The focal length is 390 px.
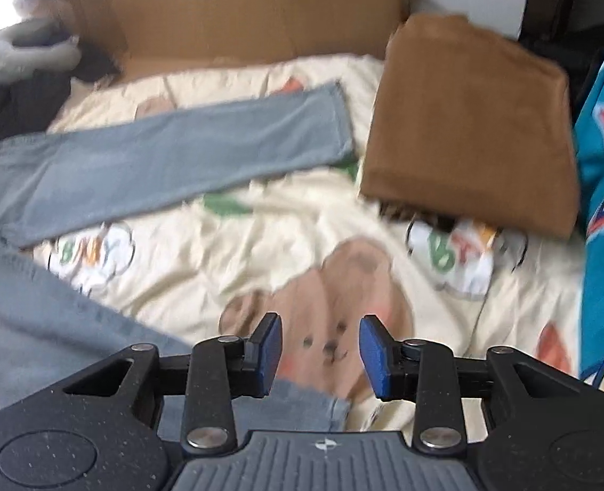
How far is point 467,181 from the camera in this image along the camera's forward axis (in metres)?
0.427

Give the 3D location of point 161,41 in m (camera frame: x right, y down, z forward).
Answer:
(-0.370, -0.520, 0.868)

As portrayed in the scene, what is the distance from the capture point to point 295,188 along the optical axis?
21.19 inches

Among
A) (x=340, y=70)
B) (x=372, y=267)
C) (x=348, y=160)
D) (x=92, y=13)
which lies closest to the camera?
(x=372, y=267)

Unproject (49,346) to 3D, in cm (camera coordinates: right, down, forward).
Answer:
(-33.5, 13.7, 42.9)

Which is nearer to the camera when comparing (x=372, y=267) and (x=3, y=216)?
(x=372, y=267)

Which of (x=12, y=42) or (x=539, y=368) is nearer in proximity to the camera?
(x=539, y=368)

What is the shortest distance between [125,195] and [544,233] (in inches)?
23.75

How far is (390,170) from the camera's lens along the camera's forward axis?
0.467 metres

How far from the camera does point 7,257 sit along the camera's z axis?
535 mm

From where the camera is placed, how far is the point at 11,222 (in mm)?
615

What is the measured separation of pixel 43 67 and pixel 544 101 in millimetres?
1031

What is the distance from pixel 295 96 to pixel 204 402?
0.652 meters

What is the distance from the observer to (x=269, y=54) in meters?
0.782

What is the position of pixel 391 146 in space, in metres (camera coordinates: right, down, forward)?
(0.111, -0.123, 0.470)

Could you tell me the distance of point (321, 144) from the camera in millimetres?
580

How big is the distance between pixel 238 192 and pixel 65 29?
0.878m

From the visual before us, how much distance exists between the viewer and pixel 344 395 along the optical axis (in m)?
0.373

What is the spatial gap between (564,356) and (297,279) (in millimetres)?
314

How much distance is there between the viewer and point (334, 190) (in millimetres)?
511

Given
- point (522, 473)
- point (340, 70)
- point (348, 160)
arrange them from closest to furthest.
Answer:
point (522, 473), point (348, 160), point (340, 70)

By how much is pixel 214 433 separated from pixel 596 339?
405mm

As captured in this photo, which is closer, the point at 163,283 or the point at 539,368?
the point at 539,368
